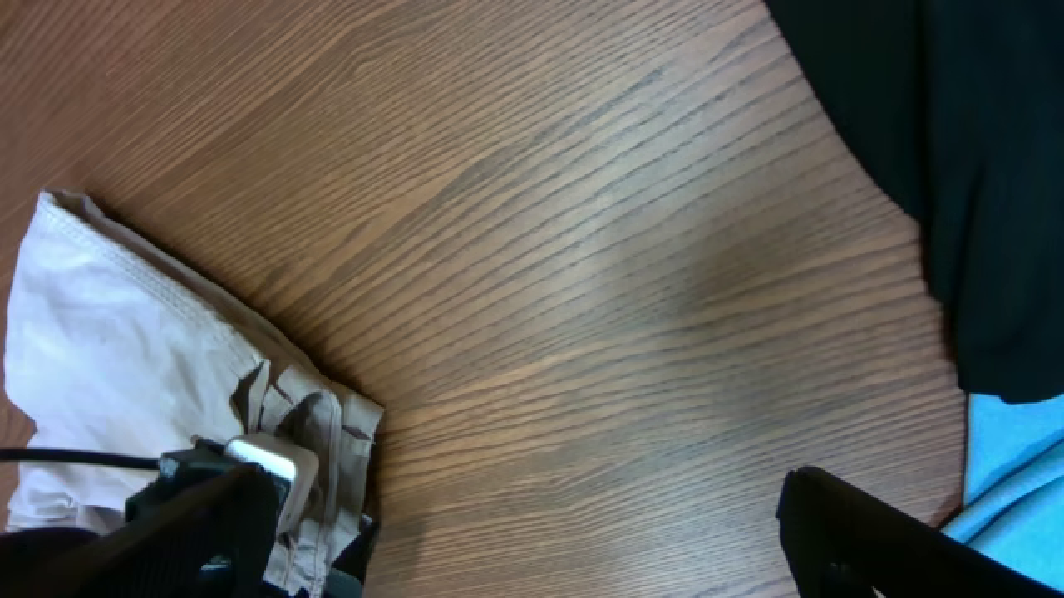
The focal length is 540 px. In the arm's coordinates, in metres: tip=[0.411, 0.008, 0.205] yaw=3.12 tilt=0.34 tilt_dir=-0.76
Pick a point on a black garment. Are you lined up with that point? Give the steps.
Black garment: pixel (936, 72)
Going straight down, the gripper lands at: (629, 286)
Gap right in the picture ≈ 0.125 m
Gap up in the picture ≈ 0.101 m
Picture right, in the arm's axes = (cos(yaw), sin(yaw)) = (cos(3.12), sin(3.12)) = (-1.000, 0.022)
Picture up, in the arm's axes = (-sin(yaw), cos(yaw)) = (-0.022, -1.000)
Move = gap right * picture right + gap up * picture up = 0.125 * (-1.000, 0.022) + 0.101 * (-0.022, -1.000) = (-0.127, -0.098) m
Goal = tip + move = (0.411, 0.008) + (-0.127, -0.098) = (0.284, -0.090) m
Distance to move = sqrt((-0.127)^2 + (-0.098)^2) = 0.160 m
Lined up (within 0.02 m)? 0.160 >= 0.02, so no
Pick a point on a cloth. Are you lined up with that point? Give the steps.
Cloth: pixel (150, 366)
Going straight down, the gripper lands at: (629, 286)
Gap right in the picture ≈ -0.290 m
Gap up in the picture ≈ -0.057 m
Picture right, in the arm's axes = (cos(yaw), sin(yaw)) = (cos(3.12), sin(3.12)) = (-1.000, 0.022)
Picture up, in the arm's axes = (-sin(yaw), cos(yaw)) = (-0.022, -1.000)
Move = gap right * picture right + gap up * picture up = -0.290 * (-1.000, 0.022) + (-0.057) * (-0.022, -1.000) = (0.291, 0.051) m
Goal = tip + move = (0.411, 0.008) + (0.291, 0.051) = (0.702, 0.059) m
Distance to move = sqrt(0.291^2 + 0.051^2) = 0.295 m
Lined up (within 0.02 m)? 0.295 >= 0.02, so no
